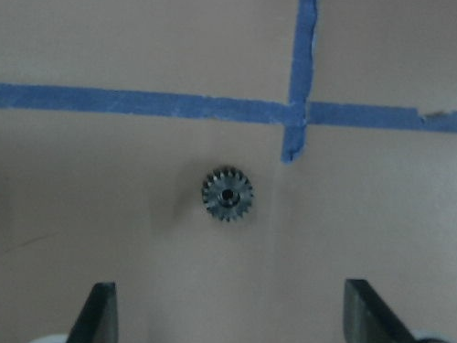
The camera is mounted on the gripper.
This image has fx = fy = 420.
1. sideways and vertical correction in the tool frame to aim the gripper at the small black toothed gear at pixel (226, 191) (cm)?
right 0.1 centimeters / up 3.3 centimeters
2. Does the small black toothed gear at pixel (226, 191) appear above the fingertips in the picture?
yes
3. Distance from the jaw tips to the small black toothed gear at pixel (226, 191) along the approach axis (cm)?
~2.8 centimeters
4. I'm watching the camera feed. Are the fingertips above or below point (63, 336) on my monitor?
above
